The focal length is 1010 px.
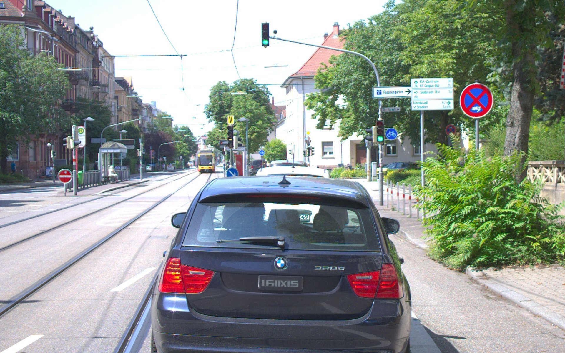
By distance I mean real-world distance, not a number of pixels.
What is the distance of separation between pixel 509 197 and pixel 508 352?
735 cm

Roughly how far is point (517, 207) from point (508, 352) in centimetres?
653

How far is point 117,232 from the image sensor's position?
2194 centimetres

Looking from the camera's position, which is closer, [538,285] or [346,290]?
[346,290]

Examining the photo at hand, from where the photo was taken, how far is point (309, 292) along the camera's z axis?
20.2ft

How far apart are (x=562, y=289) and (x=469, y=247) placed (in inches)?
116

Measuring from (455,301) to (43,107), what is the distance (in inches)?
2789

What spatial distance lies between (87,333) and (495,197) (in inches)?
329

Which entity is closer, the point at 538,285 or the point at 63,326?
the point at 63,326

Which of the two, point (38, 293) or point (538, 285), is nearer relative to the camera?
point (38, 293)

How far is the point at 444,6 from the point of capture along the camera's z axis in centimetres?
4224

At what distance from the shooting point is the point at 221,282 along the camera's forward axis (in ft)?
20.2

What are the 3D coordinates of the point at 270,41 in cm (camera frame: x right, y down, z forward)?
(-37, -461, 3554)

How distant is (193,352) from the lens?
6022 mm

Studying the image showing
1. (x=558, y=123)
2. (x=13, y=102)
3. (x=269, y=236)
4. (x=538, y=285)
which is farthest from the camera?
(x=13, y=102)

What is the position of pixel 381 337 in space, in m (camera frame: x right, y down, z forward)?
(0.61, 0.98, 6.05)

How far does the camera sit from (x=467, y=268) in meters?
15.1

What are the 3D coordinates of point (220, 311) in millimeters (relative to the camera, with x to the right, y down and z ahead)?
(-366, 837, 6110)

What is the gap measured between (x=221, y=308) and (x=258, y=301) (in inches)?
9.4

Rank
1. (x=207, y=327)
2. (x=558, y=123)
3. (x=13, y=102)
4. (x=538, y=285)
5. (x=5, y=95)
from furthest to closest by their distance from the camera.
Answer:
(x=13, y=102) → (x=5, y=95) → (x=558, y=123) → (x=538, y=285) → (x=207, y=327)

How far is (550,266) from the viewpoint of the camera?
1446 cm

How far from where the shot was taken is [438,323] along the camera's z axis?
1002 centimetres

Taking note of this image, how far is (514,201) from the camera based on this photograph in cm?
1512
